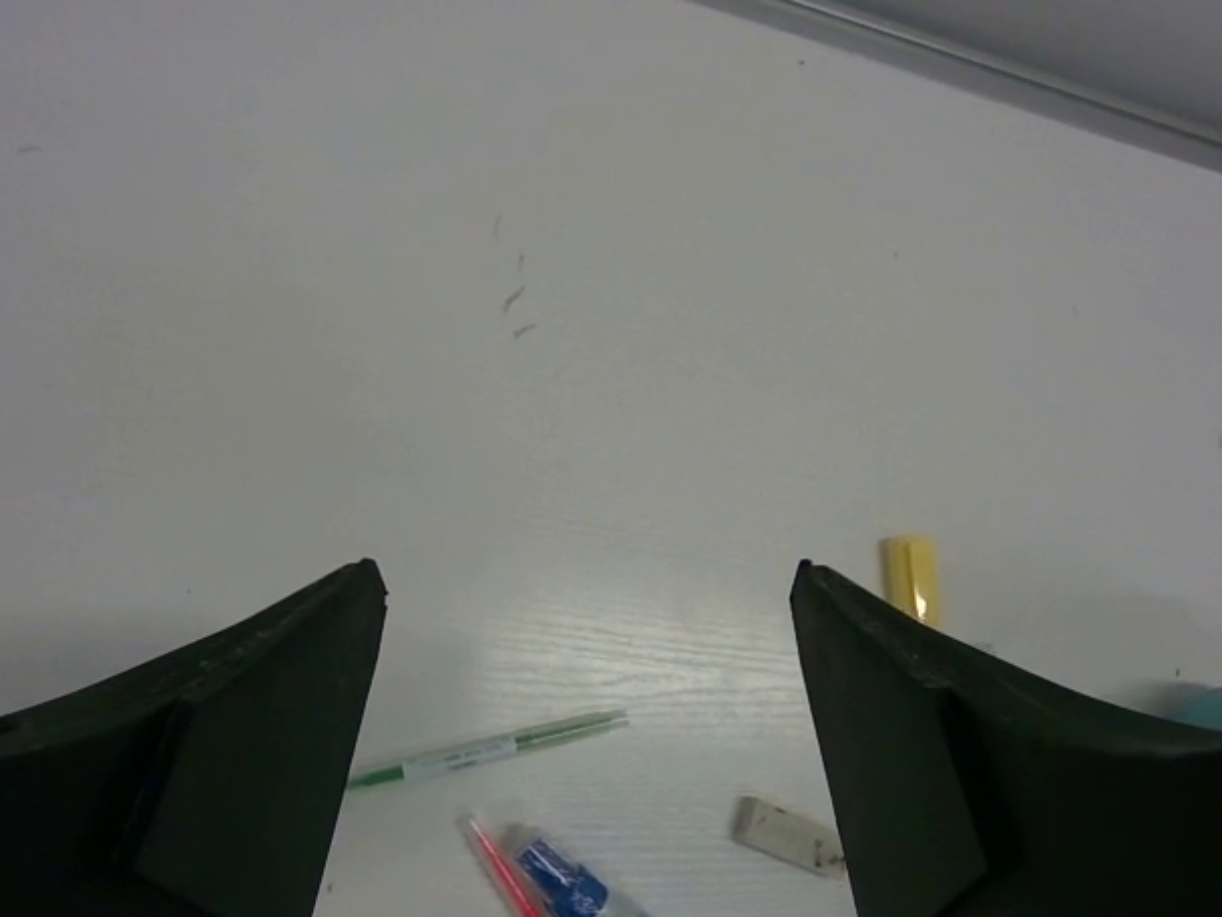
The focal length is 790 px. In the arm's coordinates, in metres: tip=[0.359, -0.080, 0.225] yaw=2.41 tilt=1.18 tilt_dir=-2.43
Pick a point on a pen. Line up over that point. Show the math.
Pen: at (561, 732)
Spot straight below the gripper: (458, 662)
Gap right in the picture ~ 0.047 m
Gap up in the picture ~ -0.030 m
Picture right, in the arm's axes = (cos(yaw), sin(yaw)) = (cos(2.41), sin(2.41)) = (-0.744, 0.668)
Picture up, in the arm's axes = (-sin(yaw), cos(yaw)) = (-0.668, -0.744)
Move = gap right * picture right + gap up * picture up = 0.047 * (-0.744, 0.668) + (-0.030) * (-0.668, -0.744) = (-0.015, 0.054) m
New position = tip + move = (0.359, -0.080) + (-0.015, 0.054) = (0.344, -0.026) m
Distance to move = sqrt((-0.015)**2 + 0.054**2) = 0.056 m
Lined up before moving (within 0.02 m)? 0.056 >= 0.02, so no
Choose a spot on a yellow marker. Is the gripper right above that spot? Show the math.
Yellow marker: at (909, 554)
Spot straight below the gripper: (458, 662)
Gap right in the picture ~ 0.228 m
Gap up in the picture ~ 0.057 m
Picture right, in the arm's axes = (cos(yaw), sin(yaw)) = (cos(2.41), sin(2.41)) = (-0.744, 0.668)
Picture up, in the arm's axes = (-sin(yaw), cos(yaw)) = (-0.668, -0.744)
Move = gap right * picture right + gap up * picture up = 0.228 * (-0.744, 0.668) + 0.057 * (-0.668, -0.744) = (-0.208, 0.110) m
New position = tip + move = (0.359, -0.080) + (-0.208, 0.110) = (0.151, 0.030) m
Distance to move = sqrt((-0.208)**2 + 0.110**2) = 0.235 m
Lined up (within 0.02 m)? 0.235 >= 0.02, so no
